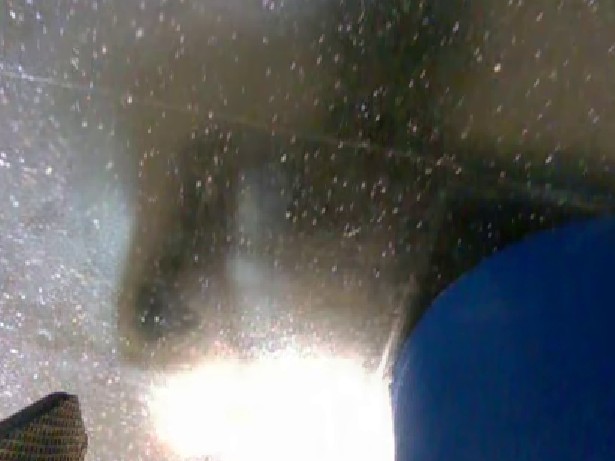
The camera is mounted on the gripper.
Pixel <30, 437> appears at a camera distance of 76 millimetres.
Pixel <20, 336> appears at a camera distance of 130 millimetres.
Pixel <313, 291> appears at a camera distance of 114 millimetres.
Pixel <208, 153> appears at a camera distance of 107 millimetres.
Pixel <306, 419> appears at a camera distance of 127 millimetres.
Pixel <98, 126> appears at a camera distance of 109 millimetres.
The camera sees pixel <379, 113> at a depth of 99 millimetres.
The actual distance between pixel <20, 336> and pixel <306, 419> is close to 80 millimetres.
